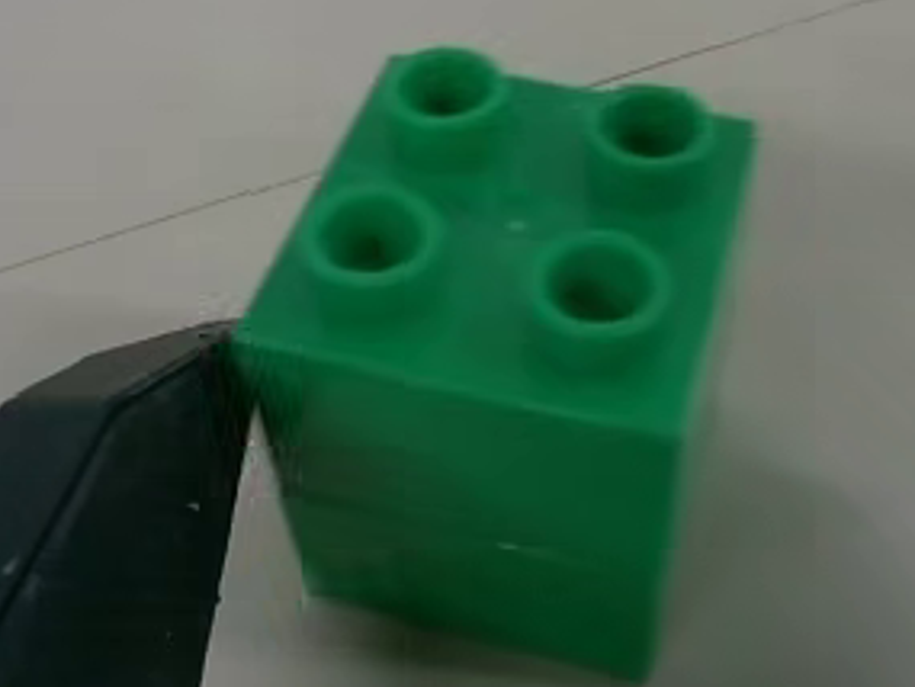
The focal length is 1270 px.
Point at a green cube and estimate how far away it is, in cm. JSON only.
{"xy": [499, 351], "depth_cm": 9.3}
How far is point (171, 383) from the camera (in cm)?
8.3
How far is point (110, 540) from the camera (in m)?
0.070
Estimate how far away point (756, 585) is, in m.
0.118
